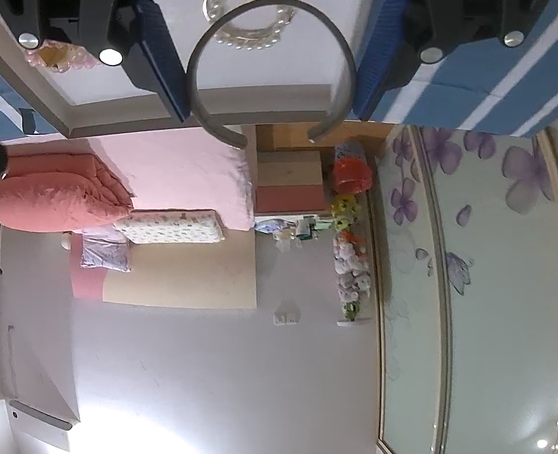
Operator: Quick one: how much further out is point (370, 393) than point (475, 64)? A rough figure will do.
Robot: About 175 centimetres
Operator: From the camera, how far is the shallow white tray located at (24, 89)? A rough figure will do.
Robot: About 20 centimetres
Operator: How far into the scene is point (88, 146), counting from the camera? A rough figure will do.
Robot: About 94 centimetres
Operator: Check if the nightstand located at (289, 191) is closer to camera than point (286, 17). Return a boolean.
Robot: False
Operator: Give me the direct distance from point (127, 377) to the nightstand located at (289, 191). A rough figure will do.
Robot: About 186 centimetres
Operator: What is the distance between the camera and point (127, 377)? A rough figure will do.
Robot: About 193 centimetres
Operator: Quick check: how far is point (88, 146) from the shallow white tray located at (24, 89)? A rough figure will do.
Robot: About 88 centimetres
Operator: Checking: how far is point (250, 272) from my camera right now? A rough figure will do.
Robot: About 208 centimetres
